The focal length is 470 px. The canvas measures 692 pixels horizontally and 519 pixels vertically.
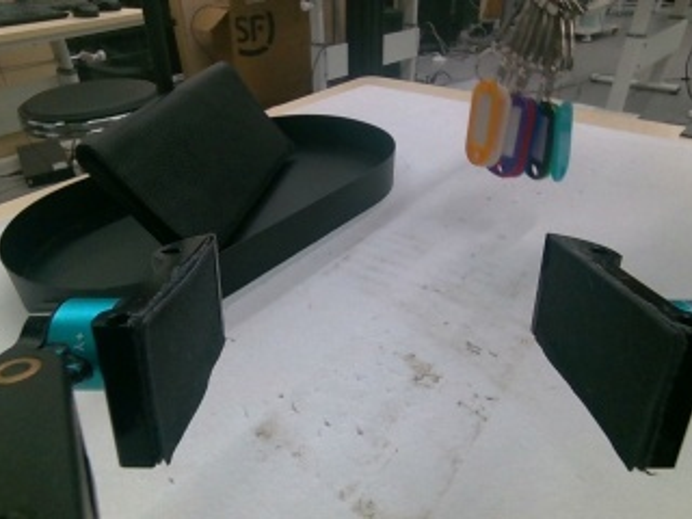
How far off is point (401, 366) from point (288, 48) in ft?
8.57

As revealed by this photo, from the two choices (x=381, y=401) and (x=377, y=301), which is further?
(x=377, y=301)

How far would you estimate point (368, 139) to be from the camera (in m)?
0.41

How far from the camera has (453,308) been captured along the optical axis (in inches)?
10.07

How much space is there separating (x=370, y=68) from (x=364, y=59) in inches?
1.23

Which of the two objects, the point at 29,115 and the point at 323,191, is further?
the point at 29,115

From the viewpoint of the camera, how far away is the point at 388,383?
0.21 m

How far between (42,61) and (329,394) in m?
2.03

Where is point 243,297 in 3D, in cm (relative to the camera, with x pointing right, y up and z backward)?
(-5.8, -2.1, -26.4)

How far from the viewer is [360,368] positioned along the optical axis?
0.722ft

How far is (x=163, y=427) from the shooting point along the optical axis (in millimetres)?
73

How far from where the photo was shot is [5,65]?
165.2cm

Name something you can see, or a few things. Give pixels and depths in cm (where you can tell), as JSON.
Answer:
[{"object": "key tags", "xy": [517, 117], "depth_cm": 29.4}, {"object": "tray", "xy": [312, 204]}]

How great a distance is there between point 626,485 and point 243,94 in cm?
36.0

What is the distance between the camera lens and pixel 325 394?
20.7 cm

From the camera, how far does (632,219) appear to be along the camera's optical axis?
0.34 m

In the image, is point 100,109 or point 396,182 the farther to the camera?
point 100,109

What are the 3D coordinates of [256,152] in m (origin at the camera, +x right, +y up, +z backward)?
(-0.071, 0.085, -0.369)
